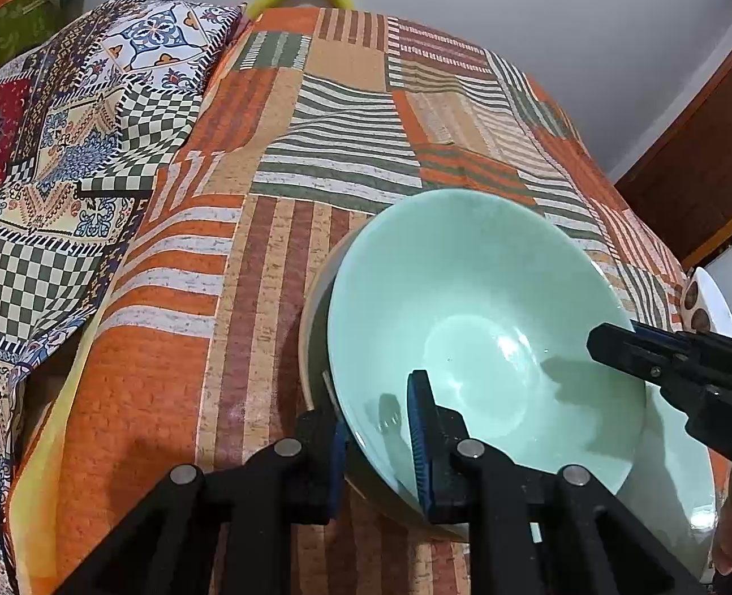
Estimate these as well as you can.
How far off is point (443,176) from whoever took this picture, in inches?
10.6 in
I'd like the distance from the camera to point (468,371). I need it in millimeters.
163 mm
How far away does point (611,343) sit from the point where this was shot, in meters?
0.129 m
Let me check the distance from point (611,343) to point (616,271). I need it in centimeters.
18.1 cm
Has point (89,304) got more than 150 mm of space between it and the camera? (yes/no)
yes
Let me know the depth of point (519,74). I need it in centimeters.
54.8 cm
